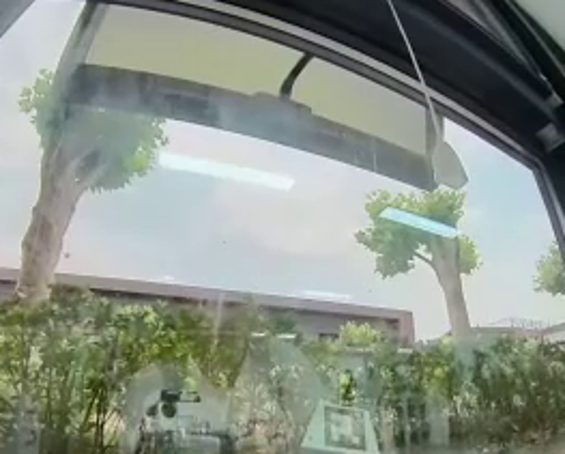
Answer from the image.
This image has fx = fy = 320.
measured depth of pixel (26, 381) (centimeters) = 20
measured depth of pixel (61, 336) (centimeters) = 22
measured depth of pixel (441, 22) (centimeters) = 39
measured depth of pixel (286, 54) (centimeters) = 39
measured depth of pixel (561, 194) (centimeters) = 46
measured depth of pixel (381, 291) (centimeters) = 32
